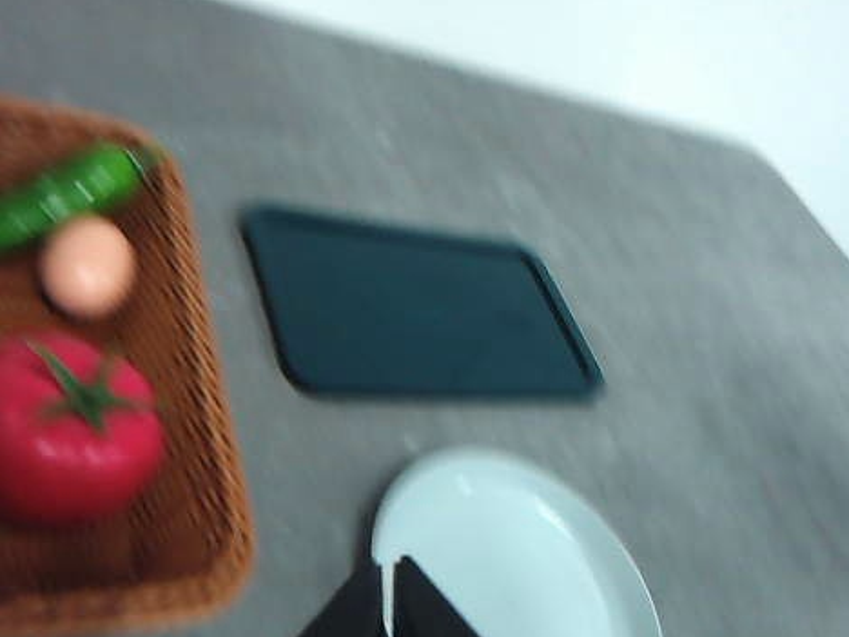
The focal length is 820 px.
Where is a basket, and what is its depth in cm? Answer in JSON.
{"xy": [204, 403], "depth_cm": 37.1}
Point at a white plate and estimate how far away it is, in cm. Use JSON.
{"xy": [539, 590], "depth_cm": 48.0}
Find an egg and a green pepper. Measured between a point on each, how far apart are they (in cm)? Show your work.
Egg: at (87, 265), depth ≈ 40.8 cm
Green pepper: at (4, 218), depth ≈ 41.2 cm
Offset across the image ≈ 4.9 cm
Depth offset = 41.2 - 40.8 = 0.4 cm
Distance = sqrt(offset across the image^2 + depth offset^2) = sqrt(4.9^2 + 0.4^2) = 4.9 cm
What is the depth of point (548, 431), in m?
0.577
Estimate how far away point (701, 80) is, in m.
1.023
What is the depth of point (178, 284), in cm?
41.2
